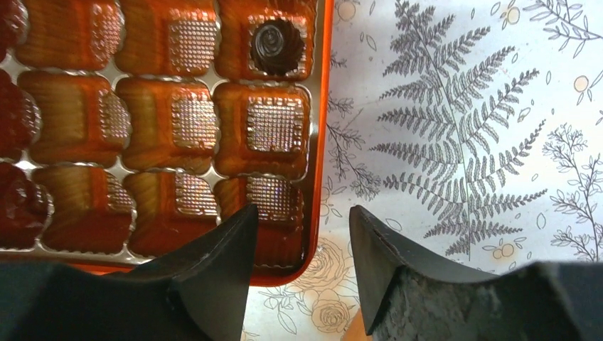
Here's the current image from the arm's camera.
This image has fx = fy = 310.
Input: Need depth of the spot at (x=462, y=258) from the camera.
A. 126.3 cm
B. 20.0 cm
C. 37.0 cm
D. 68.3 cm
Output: B
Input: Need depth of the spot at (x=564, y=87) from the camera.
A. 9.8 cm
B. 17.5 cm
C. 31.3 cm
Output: B
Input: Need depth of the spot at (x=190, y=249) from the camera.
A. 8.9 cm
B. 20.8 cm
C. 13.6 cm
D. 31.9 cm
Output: A
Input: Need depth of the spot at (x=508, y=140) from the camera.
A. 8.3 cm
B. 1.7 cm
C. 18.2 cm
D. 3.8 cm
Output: C
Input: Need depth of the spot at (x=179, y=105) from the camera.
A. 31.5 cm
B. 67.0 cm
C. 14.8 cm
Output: C
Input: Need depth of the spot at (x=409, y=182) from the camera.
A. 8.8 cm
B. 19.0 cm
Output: B
